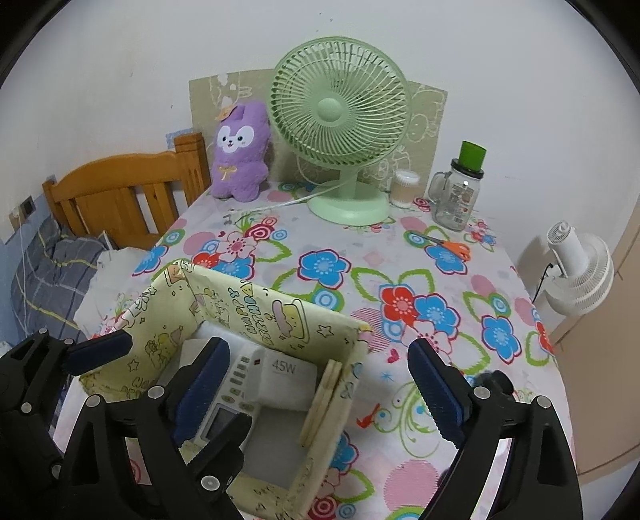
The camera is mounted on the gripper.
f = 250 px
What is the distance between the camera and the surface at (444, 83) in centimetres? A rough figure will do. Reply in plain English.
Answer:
The surface at (444, 83) sits about 36 centimetres away.
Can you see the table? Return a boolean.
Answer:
true
